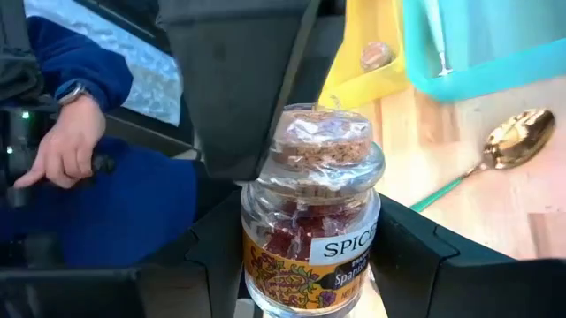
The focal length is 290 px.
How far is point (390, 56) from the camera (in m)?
0.343
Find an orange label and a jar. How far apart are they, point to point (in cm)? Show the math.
Orange label: at (305, 286), depth ≈ 7.4 cm
Jar: at (311, 203), depth ≈ 6.8 cm
Difference across the image ≈ 2.3 cm
Depth difference = 7.4 − 6.8 = 0.6 cm
Straight-line distance = √(difference across the image² + depth difference²) = √(2.3² + 0.6²) = 2.4 cm
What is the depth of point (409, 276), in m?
0.070
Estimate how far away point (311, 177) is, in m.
0.066
